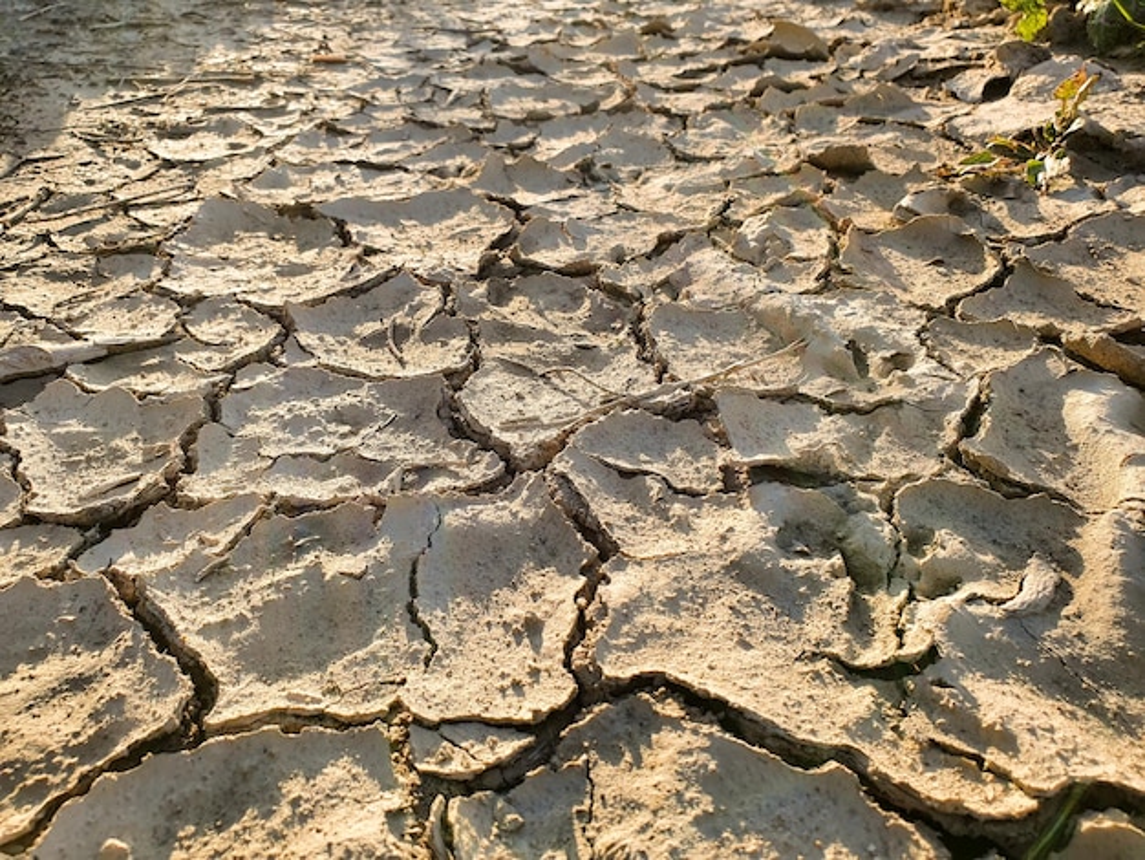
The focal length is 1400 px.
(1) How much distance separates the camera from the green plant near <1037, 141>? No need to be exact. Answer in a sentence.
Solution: The green plant near <1037, 141> lies at roughly 100 cm from the camera.
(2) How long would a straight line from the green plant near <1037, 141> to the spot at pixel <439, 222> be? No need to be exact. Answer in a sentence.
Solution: Measured in 3D, the distance from the green plant near <1037, 141> to the spot at pixel <439, 222> is 43 cm.
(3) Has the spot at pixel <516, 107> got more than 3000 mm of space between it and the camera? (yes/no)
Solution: No
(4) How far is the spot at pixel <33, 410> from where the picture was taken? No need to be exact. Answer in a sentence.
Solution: The spot at pixel <33, 410> appears at a camera distance of 76 cm.
